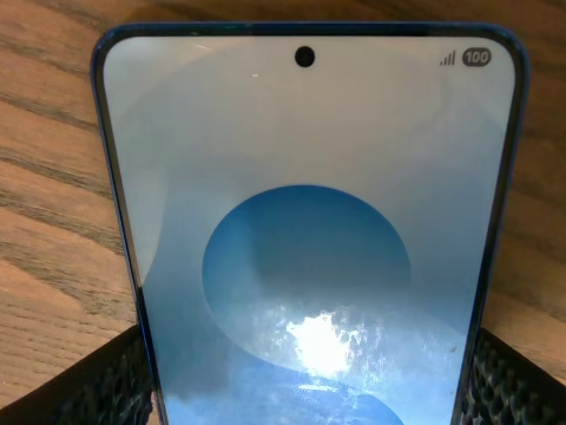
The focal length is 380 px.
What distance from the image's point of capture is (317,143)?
68mm

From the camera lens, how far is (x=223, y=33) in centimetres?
6.3

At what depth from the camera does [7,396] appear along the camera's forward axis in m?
0.113

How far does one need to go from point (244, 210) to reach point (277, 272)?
0.015m

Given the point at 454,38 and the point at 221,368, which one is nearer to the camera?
the point at 454,38

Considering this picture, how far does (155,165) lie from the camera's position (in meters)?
0.073

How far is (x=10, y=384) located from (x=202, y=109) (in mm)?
99

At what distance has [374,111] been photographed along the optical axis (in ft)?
0.213

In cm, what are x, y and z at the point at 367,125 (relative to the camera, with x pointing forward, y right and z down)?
(6.6, 1.5, -1.5)

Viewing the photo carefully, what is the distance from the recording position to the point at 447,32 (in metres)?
0.060

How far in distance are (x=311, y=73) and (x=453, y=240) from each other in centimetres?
4.1

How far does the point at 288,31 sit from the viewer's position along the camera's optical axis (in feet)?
0.205

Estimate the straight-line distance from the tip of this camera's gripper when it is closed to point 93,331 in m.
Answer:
0.055

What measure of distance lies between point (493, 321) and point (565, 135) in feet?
0.152

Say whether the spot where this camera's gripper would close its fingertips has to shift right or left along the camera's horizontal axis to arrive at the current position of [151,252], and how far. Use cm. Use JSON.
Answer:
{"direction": "left", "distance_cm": 3.3}

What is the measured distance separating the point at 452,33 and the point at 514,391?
0.211 ft

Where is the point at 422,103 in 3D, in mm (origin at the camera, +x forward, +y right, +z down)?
(63, 24, -19)

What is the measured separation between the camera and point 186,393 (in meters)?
0.094

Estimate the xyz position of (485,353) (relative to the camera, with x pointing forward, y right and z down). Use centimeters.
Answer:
(7.9, 4.4, 3.0)

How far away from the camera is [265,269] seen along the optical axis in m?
0.079

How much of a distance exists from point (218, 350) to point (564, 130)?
0.286ft

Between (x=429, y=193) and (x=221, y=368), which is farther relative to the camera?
(x=221, y=368)

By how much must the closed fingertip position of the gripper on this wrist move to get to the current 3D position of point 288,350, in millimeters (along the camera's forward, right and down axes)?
(-9, -5, -3)
